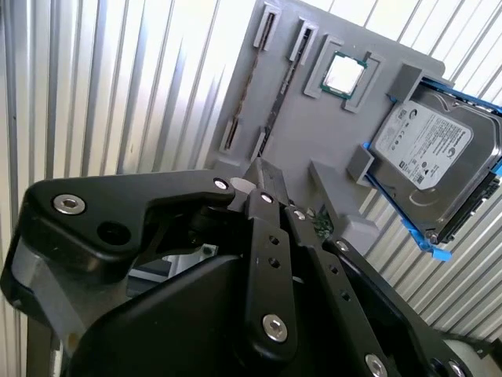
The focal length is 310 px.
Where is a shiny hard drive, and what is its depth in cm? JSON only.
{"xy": [427, 149], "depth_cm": 26.6}
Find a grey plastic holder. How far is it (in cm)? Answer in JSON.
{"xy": [313, 133], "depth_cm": 34.8}
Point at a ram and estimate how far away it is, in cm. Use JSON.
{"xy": [244, 93], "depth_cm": 32.4}
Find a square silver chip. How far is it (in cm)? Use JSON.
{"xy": [342, 74], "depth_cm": 30.7}
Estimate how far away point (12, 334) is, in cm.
53.1
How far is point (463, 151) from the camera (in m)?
0.23
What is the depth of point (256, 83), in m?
0.32
